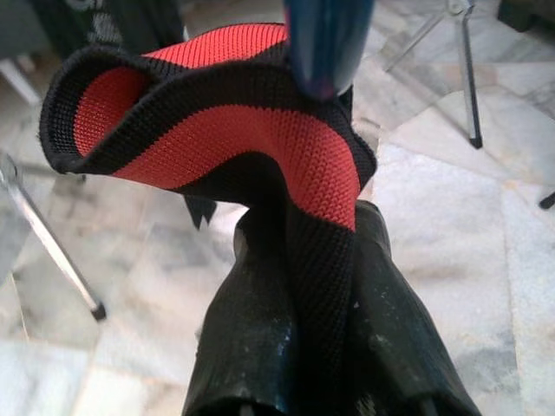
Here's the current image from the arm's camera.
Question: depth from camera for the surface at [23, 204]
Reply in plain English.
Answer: Seen from the camera, the surface at [23, 204] lies at a depth of 69 cm.

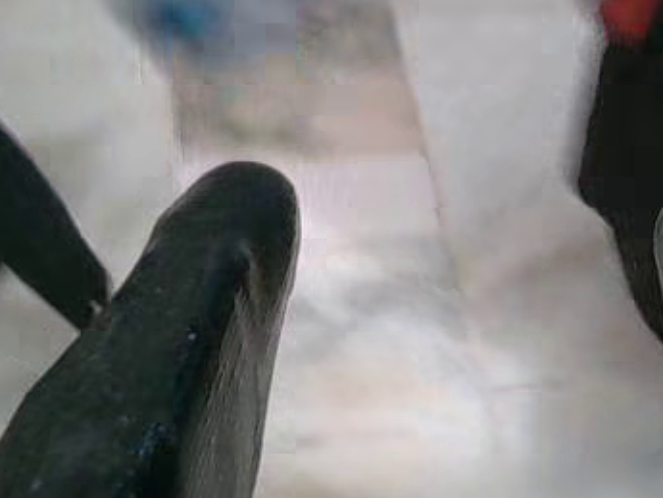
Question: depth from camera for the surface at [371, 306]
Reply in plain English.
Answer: Seen from the camera, the surface at [371, 306] lies at a depth of 86 cm.

